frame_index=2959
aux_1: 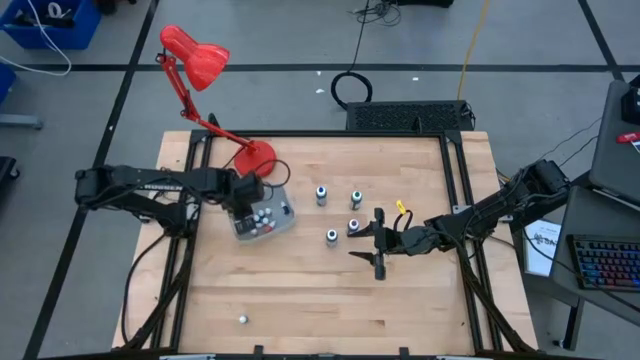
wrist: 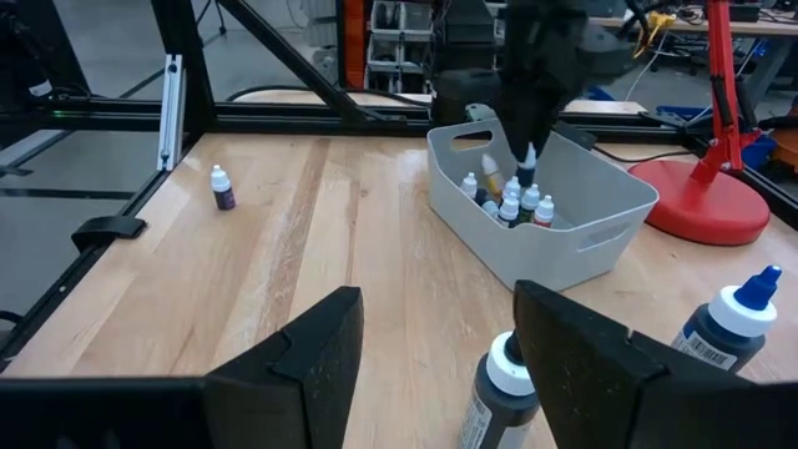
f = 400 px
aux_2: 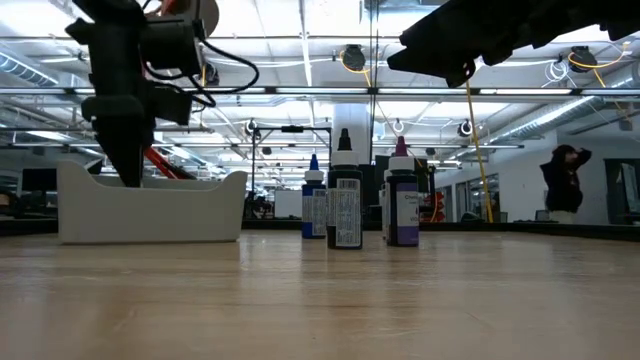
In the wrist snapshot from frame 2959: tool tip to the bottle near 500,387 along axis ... 56 mm
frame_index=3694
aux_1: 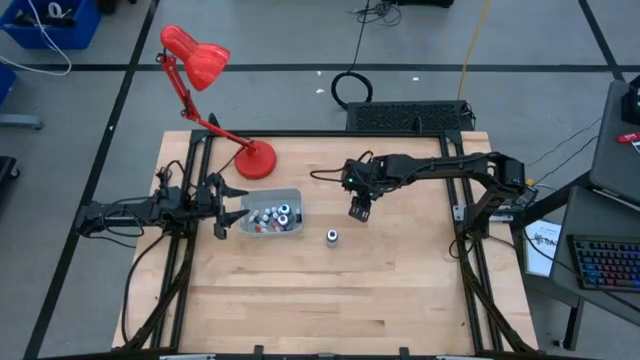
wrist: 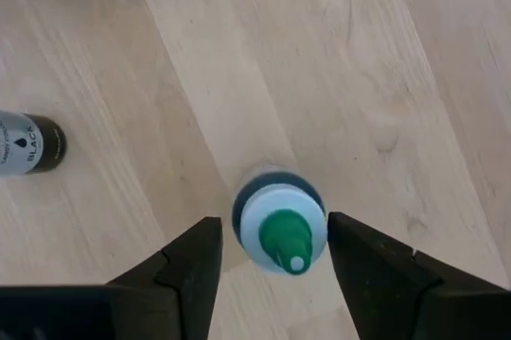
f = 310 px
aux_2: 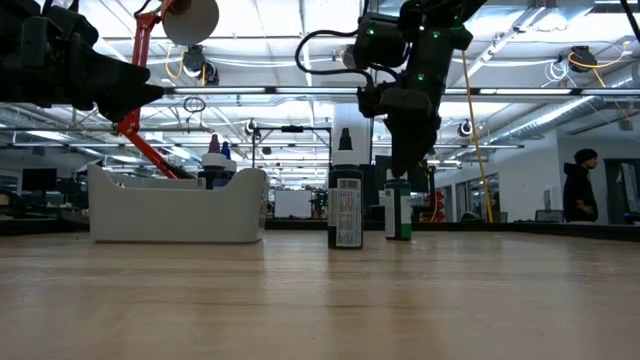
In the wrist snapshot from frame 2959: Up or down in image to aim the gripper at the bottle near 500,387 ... Down
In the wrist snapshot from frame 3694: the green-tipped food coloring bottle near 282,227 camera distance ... 85 mm
